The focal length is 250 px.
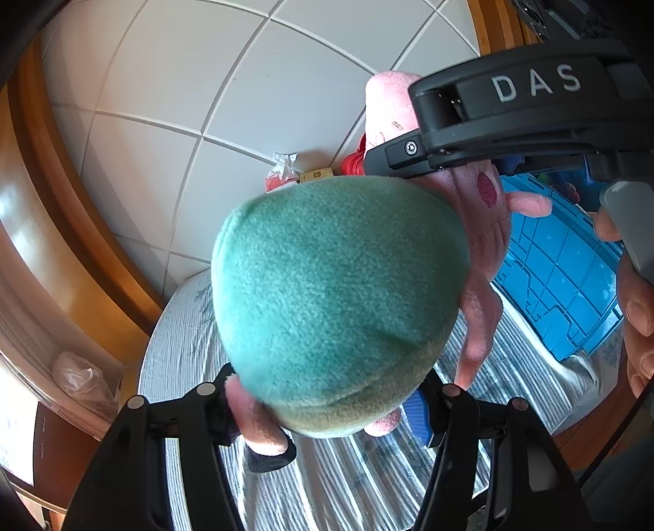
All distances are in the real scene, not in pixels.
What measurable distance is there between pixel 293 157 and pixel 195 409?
74.2 centimetres

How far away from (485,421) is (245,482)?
1.585ft

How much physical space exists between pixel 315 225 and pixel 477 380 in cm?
47.4

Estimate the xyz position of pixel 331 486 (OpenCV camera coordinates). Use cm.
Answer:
(0.8, 35.3, 31.4)

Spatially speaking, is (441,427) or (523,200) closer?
(441,427)

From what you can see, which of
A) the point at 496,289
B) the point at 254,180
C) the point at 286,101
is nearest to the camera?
the point at 496,289

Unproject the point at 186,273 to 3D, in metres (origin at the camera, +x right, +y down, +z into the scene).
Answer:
(-0.537, -0.014, 0.857)

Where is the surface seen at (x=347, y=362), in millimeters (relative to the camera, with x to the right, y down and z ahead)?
(5, 22, 62)

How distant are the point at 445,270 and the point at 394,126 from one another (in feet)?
0.22

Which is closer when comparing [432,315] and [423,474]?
[432,315]

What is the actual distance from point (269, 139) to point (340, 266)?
0.75 m

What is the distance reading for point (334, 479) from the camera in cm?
32.2

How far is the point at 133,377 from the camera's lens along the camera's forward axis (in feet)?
2.61

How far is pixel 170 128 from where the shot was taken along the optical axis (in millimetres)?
536

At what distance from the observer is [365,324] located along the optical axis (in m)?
0.06

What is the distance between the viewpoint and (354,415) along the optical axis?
0.07m

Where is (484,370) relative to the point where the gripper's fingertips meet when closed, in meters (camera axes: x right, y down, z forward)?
(0.302, 0.146, 0.259)

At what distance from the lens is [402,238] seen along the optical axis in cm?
6.8

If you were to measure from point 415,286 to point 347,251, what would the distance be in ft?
0.07

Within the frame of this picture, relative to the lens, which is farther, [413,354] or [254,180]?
[254,180]

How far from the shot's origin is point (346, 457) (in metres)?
0.35

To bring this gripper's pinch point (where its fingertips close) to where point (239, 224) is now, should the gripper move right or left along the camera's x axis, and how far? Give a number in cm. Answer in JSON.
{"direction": "left", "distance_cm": 2.5}

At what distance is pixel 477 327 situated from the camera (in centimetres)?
8.7

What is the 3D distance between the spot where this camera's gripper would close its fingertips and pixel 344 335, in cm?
7.1

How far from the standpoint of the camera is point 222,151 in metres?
0.64

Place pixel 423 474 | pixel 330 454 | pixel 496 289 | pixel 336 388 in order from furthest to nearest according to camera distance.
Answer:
pixel 496 289 > pixel 330 454 > pixel 423 474 > pixel 336 388

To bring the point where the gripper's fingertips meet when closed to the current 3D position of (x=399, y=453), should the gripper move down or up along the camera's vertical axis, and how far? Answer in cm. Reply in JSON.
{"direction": "down", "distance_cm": 26.1}
